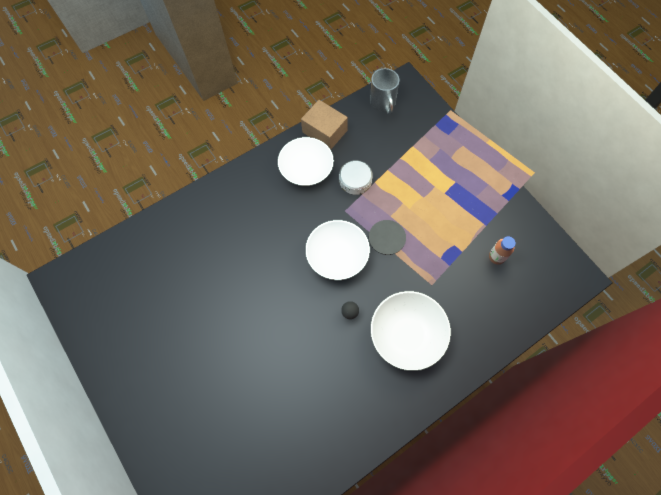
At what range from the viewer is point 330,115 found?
4.224 ft

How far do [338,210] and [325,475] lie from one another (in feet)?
2.02

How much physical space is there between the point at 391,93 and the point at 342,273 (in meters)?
0.50

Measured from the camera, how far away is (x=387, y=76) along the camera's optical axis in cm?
133.0

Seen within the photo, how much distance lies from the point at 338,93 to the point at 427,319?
172.8 centimetres

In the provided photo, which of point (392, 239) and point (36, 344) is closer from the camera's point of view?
point (36, 344)

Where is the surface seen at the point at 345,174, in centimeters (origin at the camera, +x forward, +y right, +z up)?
(124.9, 3.9, 18.5)

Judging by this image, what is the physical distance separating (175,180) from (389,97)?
4.619 feet

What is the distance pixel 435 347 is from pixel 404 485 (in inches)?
14.24

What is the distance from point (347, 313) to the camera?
1.11m

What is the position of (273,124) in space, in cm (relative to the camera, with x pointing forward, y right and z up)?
(248.6, -28.3, 61.4)

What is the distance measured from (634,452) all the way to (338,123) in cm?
174.8

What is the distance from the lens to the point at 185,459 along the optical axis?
3.414 feet

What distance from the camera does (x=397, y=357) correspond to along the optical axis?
1.09 m

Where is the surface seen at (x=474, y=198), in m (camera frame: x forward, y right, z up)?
(1.255, 0.373, 0.127)

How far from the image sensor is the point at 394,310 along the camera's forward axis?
1.13 metres

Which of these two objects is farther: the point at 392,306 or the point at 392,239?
the point at 392,239

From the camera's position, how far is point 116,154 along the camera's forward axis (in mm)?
2436

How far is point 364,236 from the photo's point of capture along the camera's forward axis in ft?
3.84

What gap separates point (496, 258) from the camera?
1.16 metres
